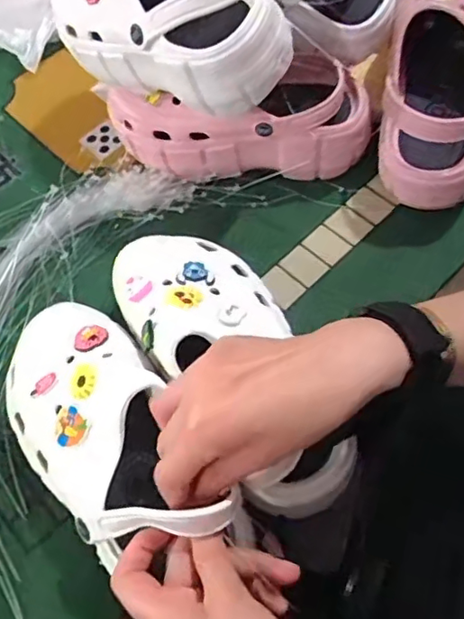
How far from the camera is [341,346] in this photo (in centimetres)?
31.3

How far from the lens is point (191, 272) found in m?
0.452

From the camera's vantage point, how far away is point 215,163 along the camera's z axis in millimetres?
560

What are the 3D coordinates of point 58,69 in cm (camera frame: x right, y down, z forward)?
(-20.7, -28.6, 68.7)

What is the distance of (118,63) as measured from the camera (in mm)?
497

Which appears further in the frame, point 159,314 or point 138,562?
point 159,314

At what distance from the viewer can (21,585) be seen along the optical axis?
0.431m

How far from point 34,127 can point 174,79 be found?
0.854ft

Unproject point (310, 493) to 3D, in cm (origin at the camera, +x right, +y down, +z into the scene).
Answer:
(5.2, 12.0, 38.0)

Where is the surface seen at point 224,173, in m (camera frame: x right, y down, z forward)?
(-0.007, -0.135, 0.570)

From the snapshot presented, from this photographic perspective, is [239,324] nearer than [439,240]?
Yes

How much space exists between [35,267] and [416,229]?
36.1 centimetres

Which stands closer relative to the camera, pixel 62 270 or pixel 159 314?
pixel 159 314

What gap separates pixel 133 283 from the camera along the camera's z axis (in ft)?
1.458

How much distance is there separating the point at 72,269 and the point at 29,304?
0.051m

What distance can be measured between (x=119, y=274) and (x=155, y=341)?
0.082m

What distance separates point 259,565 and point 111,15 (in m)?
0.422

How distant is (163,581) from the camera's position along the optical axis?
0.339m

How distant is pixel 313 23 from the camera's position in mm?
502

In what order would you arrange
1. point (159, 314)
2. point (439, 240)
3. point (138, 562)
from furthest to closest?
1. point (439, 240)
2. point (159, 314)
3. point (138, 562)

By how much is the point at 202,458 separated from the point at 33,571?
0.215m

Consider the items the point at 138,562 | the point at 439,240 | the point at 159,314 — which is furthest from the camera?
the point at 439,240

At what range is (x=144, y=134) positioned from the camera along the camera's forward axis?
1.817 feet
